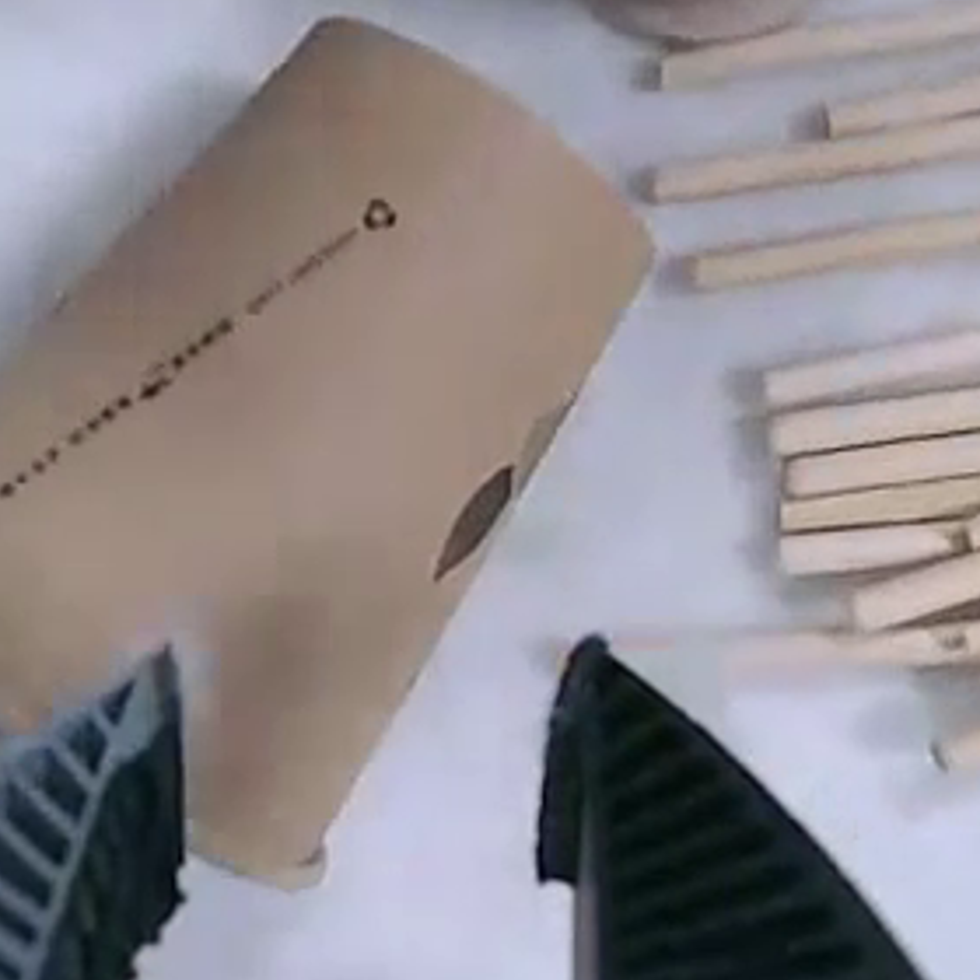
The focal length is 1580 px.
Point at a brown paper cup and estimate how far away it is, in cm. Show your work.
Location: (264, 442)
Endpoints: (73, 295), (480, 555)
Apparent size = sqrt((480 - 73)^2 + (555 - 295)^2) = 483 px
Real size: about 5.4 cm
Distance from the camera = focal length * real size / apparent size = 1580 * 5.4 / 483 = 17.7 cm
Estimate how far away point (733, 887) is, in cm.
9.8
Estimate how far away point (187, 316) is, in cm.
17.0
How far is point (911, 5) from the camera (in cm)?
21.0
